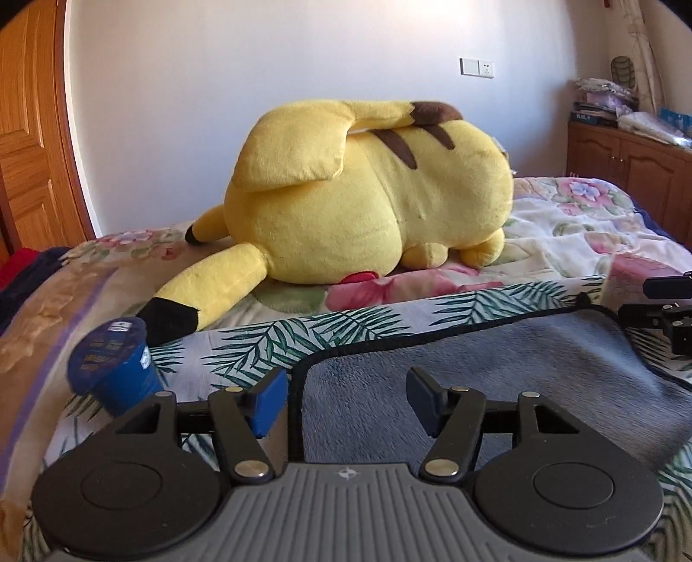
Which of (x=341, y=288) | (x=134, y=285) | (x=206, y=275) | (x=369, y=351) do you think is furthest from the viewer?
(x=134, y=285)

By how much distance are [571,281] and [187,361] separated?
41.2 centimetres

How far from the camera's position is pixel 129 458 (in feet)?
0.178

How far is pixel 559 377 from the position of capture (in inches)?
7.56

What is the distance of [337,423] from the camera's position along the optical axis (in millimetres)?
184

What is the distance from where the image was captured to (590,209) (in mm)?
575

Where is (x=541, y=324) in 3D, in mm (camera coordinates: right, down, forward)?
(167, 22, 244)

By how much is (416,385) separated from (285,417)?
0.111m

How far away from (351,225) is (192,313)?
0.188m

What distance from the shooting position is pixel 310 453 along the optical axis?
0.163 metres

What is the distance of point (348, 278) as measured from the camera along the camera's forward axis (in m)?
0.365

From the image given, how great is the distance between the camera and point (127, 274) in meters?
0.421

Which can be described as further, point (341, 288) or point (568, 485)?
point (341, 288)

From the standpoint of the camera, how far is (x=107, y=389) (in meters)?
0.155

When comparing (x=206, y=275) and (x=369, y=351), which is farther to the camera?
(x=206, y=275)

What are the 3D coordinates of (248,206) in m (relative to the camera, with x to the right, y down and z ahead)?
(-0.109, -0.100, 0.326)

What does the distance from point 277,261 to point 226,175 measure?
1.140 metres

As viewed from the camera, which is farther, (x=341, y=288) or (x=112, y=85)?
(x=112, y=85)

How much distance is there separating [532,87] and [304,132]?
1.535 meters

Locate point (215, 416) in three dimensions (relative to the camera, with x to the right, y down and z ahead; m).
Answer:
(-0.037, 0.032, 0.079)

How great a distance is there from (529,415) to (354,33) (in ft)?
4.769

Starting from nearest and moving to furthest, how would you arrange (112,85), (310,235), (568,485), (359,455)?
(568,485) → (359,455) → (310,235) → (112,85)

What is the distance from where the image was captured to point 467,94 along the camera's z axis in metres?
1.165
